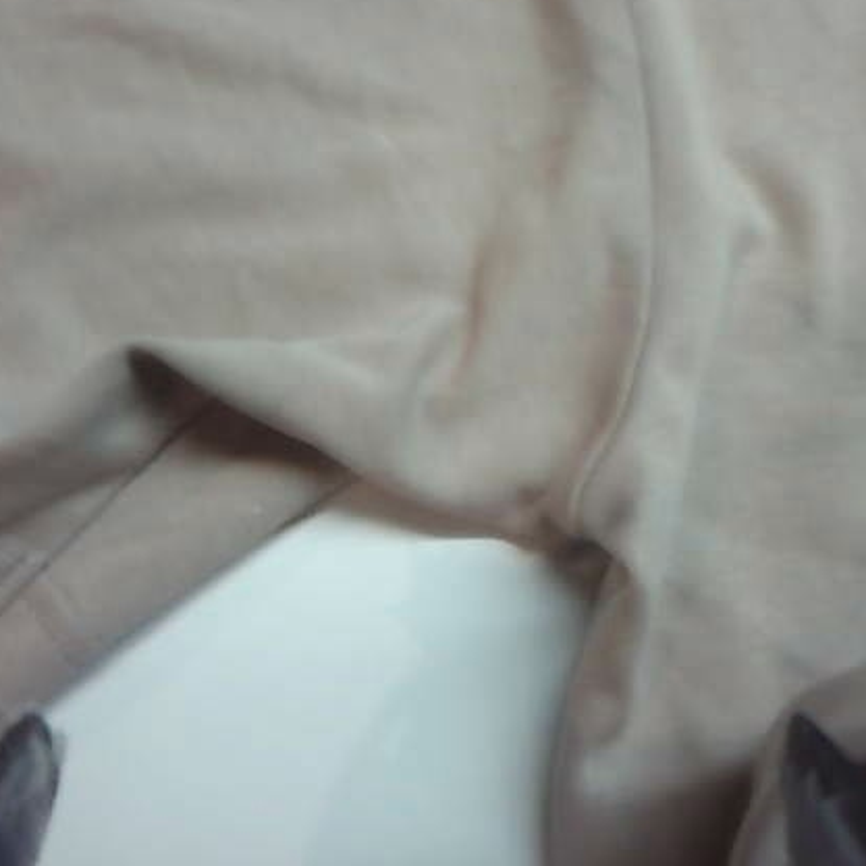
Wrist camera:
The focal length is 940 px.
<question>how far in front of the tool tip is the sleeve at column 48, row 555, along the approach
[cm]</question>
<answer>6.5</answer>
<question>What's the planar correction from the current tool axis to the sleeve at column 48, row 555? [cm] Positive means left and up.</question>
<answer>7.1, -3.0</answer>
